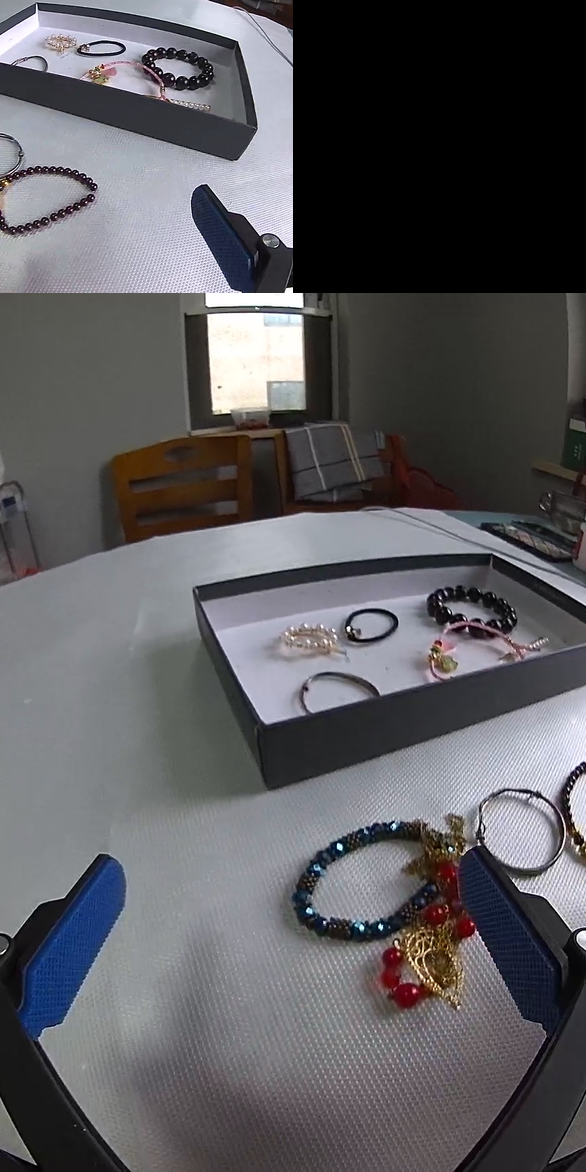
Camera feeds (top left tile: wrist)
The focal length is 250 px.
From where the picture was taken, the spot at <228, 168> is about 20.9 centimetres away.
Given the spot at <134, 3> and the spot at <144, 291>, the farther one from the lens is the spot at <134, 3>.
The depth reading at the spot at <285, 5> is 91.9 centimetres.
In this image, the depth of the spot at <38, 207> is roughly 15.6 centimetres.
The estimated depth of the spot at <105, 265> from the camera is 14.1 centimetres.
